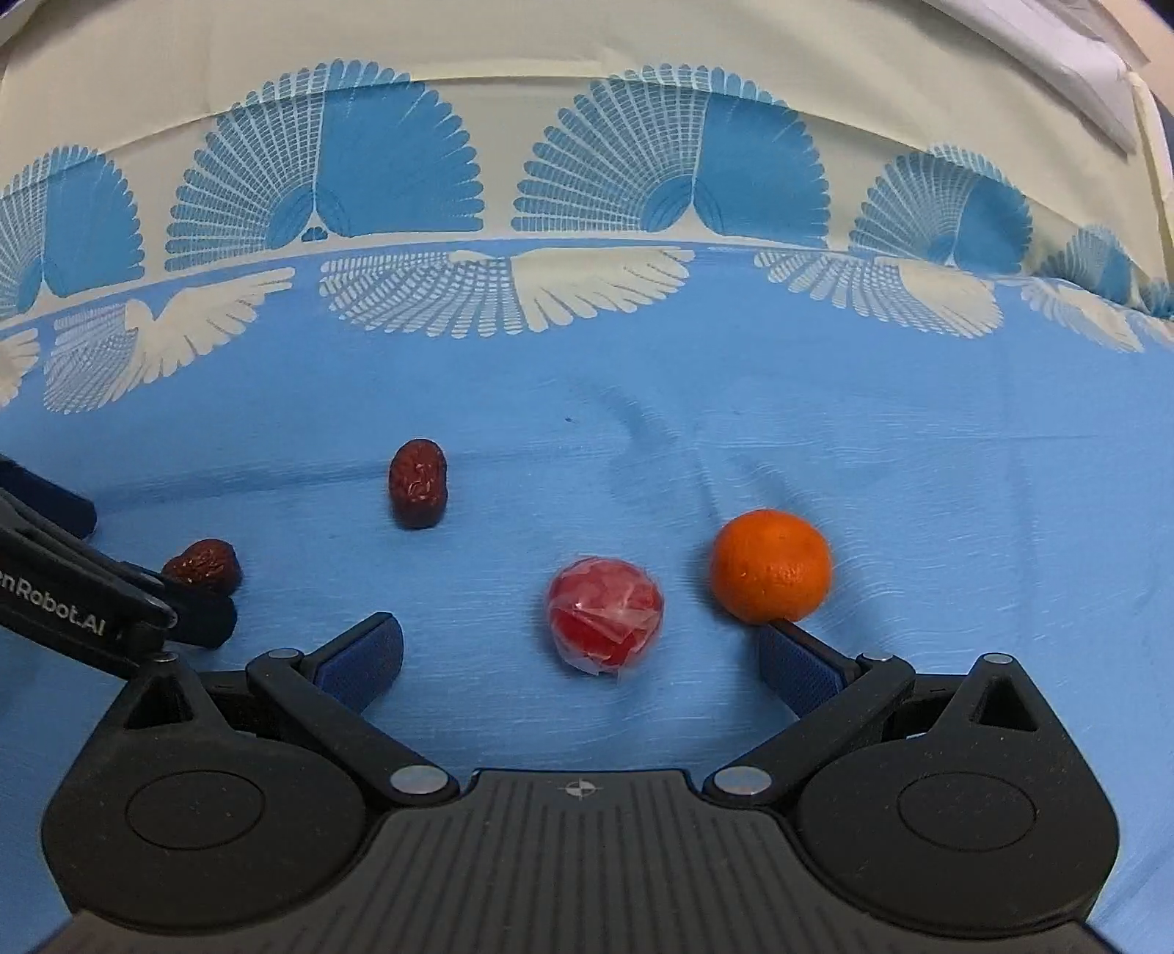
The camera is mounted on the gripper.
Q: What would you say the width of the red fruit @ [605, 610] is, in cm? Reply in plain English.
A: The red fruit @ [605, 610] has a width of 3.0cm.
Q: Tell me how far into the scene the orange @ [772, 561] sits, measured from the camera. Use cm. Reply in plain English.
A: From the lens, the orange @ [772, 561] is about 14.4cm away.
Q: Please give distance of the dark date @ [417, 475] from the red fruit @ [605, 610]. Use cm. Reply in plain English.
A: The distance of the dark date @ [417, 475] from the red fruit @ [605, 610] is about 8.6cm.
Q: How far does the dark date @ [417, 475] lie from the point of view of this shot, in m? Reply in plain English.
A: Relative to the camera, the dark date @ [417, 475] sits at a depth of 0.182m.
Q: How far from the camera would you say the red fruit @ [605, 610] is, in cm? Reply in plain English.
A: Along the camera's viewing axis, the red fruit @ [605, 610] is 13.5cm out.
